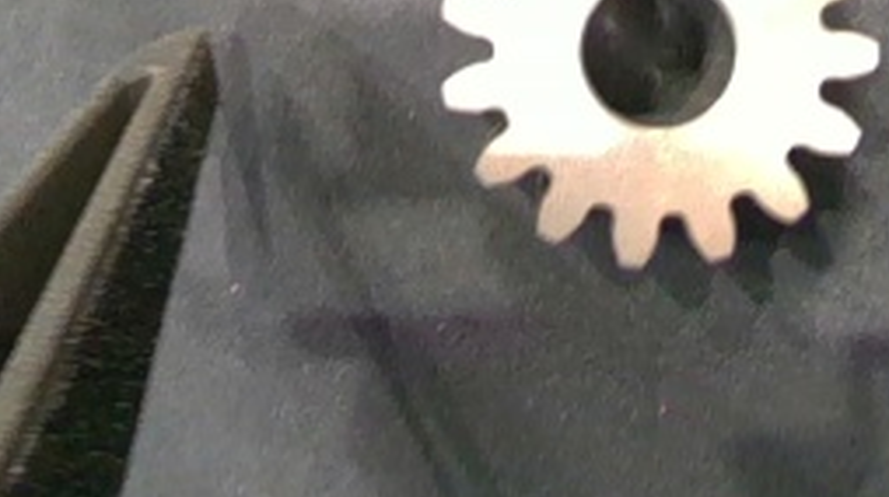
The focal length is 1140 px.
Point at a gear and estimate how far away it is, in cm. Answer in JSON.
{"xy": [659, 169], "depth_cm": 11.4}
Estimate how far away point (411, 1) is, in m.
0.138
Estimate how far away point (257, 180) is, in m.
0.140
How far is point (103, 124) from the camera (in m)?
0.106
